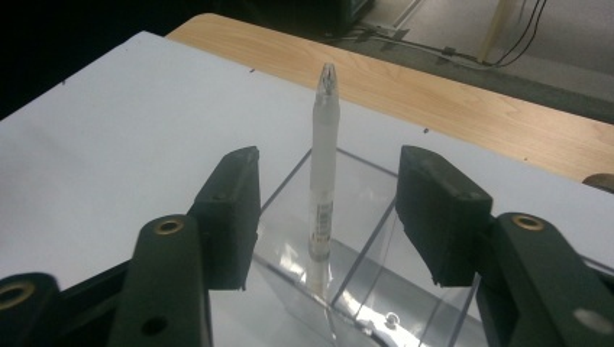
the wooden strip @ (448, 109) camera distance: 13 inches
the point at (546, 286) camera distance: 2 inches
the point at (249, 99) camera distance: 13 inches
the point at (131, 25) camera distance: 42 inches
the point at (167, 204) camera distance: 10 inches
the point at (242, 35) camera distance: 17 inches
